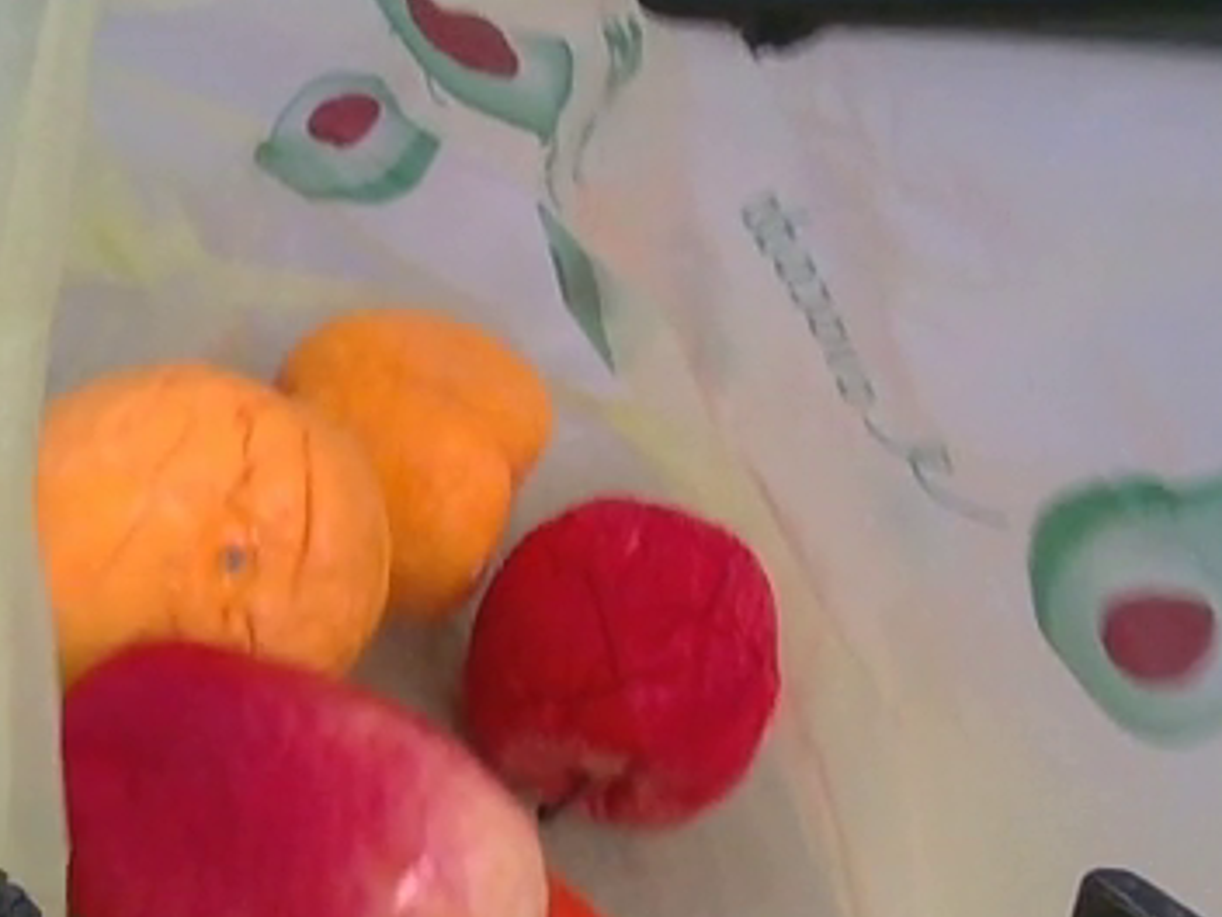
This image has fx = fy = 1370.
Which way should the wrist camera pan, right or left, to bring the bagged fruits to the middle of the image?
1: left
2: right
1

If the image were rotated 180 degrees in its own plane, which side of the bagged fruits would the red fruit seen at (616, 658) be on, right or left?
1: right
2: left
2

